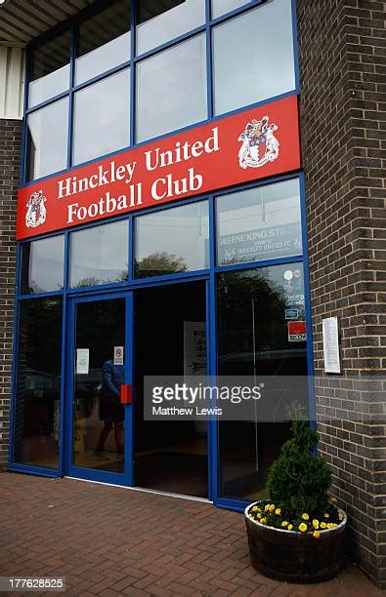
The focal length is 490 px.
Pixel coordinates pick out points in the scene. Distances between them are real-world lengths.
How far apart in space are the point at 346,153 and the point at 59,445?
5.23 m

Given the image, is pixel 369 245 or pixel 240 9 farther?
pixel 240 9

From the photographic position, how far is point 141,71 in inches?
262

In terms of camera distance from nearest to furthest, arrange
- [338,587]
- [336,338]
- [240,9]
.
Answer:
[338,587] → [336,338] → [240,9]

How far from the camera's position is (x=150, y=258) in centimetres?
616

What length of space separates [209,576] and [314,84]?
438 cm

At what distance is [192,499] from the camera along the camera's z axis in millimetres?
5477

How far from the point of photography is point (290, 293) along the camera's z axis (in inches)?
194

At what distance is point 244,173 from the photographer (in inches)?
209

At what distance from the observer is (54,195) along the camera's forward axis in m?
7.21

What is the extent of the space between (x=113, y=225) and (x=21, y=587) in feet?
14.3

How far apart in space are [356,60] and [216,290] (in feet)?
8.54

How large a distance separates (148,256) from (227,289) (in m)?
1.30

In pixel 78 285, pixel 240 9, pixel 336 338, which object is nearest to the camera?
pixel 336 338

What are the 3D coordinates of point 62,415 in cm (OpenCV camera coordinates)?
(-181, 162, 674)

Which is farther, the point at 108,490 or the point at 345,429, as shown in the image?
the point at 108,490

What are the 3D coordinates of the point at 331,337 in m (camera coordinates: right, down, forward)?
(1.19, 0.33, 4.17)

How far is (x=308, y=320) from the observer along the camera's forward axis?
4.73 metres

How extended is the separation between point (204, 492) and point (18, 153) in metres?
5.83

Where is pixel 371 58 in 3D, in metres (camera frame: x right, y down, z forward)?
(1.50, -2.01, 4.07)

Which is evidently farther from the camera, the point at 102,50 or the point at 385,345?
the point at 102,50

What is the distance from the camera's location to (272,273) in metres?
5.10

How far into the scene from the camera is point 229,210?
18.1ft
